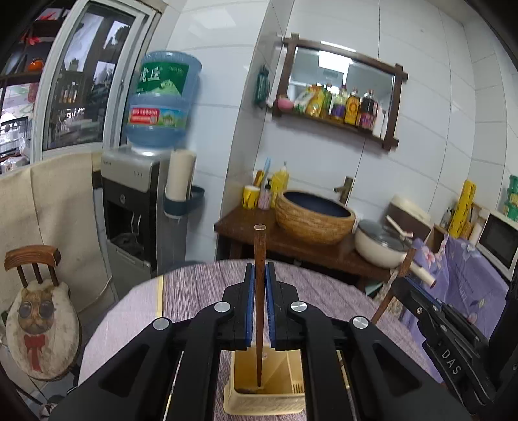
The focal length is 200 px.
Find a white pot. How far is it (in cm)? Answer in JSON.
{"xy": [376, 253], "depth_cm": 68.9}
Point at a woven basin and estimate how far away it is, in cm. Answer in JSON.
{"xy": [313, 218], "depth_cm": 73.4}
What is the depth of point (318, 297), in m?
0.510
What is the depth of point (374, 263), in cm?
71.7
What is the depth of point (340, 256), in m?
0.758
